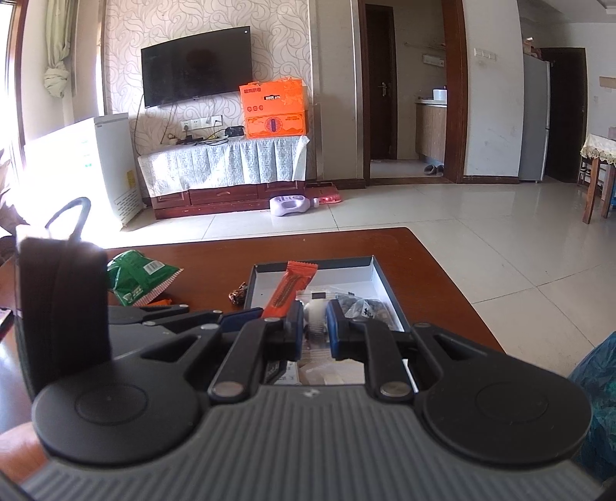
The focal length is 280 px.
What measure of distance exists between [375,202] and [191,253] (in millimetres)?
1693

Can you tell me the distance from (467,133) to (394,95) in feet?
4.13

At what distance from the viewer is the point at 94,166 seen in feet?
4.77

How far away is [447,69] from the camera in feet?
7.06

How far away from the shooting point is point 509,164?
7.854ft

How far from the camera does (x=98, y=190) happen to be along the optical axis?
60.43 inches

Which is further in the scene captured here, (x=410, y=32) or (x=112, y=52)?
(x=410, y=32)

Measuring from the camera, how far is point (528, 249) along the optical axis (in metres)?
1.28

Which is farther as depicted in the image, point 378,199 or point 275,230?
point 378,199

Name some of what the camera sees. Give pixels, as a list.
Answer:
- clear packet (316, 310)

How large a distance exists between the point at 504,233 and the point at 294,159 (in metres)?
1.43

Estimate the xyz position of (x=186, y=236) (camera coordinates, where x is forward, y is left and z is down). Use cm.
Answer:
(164.8, 78.5, 0.2)

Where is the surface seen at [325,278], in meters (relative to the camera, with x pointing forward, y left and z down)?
(0.397, -0.017, 0.058)

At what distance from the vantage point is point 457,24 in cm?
177.4

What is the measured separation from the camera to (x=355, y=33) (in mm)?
1786

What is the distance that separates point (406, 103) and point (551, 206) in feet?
7.04

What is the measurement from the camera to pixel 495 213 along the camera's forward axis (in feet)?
5.84

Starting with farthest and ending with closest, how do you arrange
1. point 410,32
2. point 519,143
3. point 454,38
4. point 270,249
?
point 410,32, point 519,143, point 454,38, point 270,249
